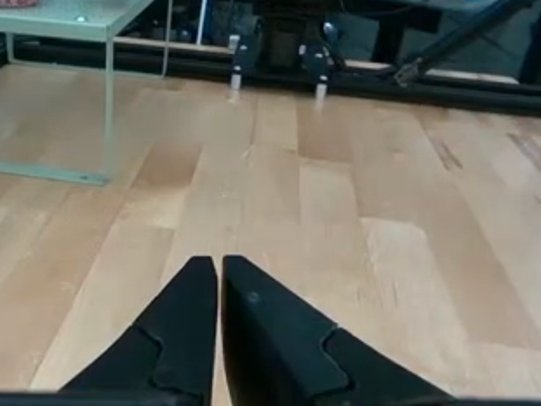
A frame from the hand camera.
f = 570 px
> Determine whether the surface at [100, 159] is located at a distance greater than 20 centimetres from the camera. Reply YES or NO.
YES
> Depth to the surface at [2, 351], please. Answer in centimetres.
about 27.8 centimetres
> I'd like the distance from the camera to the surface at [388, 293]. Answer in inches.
about 15.0 inches
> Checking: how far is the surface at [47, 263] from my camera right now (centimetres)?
about 34.7 centimetres
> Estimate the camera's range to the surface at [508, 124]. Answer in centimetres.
about 70.5 centimetres
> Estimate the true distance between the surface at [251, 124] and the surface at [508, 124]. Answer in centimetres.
about 30.6 centimetres
